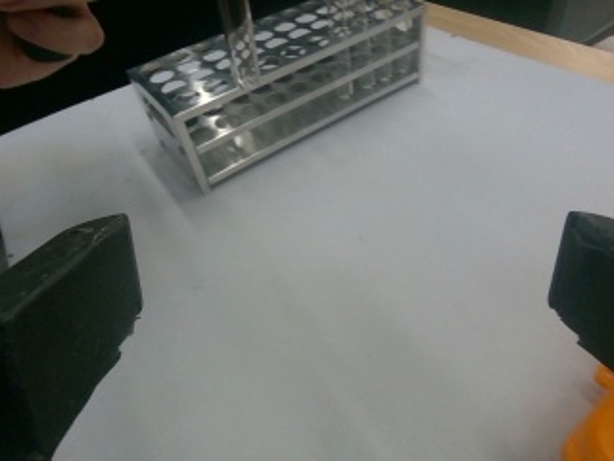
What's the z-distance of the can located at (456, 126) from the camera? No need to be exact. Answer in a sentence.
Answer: I can't answer that: there isn't a can in the photo.
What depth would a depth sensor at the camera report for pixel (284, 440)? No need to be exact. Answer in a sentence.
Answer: It's 8 inches away.
